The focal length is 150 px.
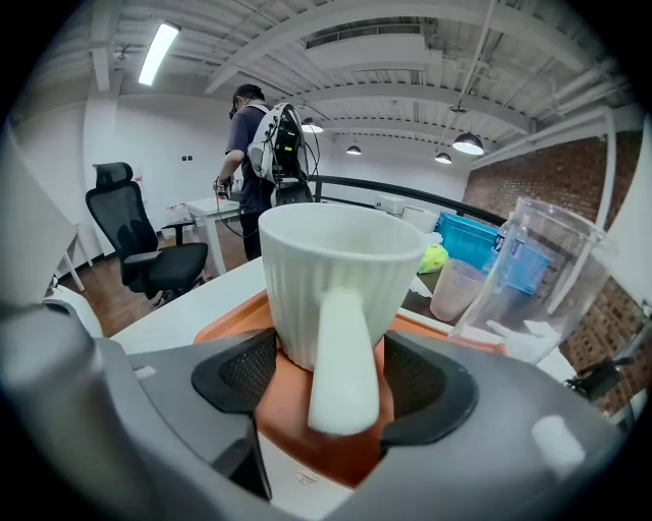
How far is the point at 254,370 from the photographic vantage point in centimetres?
7.7

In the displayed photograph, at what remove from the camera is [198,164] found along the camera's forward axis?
2197 mm

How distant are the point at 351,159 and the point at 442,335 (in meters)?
6.68

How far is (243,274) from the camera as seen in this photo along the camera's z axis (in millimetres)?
291

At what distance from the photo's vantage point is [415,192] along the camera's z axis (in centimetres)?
119.2

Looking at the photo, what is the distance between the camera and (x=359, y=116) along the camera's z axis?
11.487ft

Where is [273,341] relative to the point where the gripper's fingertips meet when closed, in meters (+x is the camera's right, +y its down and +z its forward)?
(-0.034, 0.014, -0.002)

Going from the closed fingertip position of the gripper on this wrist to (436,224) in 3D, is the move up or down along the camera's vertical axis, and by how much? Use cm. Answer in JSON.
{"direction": "up", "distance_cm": 17.4}

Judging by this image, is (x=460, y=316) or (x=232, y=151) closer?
(x=460, y=316)

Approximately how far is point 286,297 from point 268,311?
0.08m

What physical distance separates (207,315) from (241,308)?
134mm

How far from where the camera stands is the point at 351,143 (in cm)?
520.8

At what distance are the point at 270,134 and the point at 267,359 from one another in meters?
0.81

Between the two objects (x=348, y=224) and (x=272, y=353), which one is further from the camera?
(x=348, y=224)

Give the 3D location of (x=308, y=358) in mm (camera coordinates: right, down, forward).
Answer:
(-11, 65, 84)

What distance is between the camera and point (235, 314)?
0.12 meters

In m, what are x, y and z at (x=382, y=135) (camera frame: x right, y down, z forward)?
(2.061, -4.394, 4.652)

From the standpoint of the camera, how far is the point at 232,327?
11.3 cm

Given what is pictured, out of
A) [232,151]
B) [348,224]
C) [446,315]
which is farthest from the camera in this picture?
[232,151]

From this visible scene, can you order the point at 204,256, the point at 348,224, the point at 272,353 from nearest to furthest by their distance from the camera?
the point at 272,353
the point at 348,224
the point at 204,256

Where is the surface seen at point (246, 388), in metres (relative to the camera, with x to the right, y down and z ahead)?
(-0.048, 0.079, 0.067)

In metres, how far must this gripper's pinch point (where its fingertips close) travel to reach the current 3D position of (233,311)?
0.07

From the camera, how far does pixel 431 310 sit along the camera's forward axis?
0.25m

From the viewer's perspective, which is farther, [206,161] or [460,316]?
[206,161]

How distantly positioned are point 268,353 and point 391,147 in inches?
259.07

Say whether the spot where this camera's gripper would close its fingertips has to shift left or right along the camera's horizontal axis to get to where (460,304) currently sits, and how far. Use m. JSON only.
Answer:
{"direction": "right", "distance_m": 0.233}

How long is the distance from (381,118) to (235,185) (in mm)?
4724
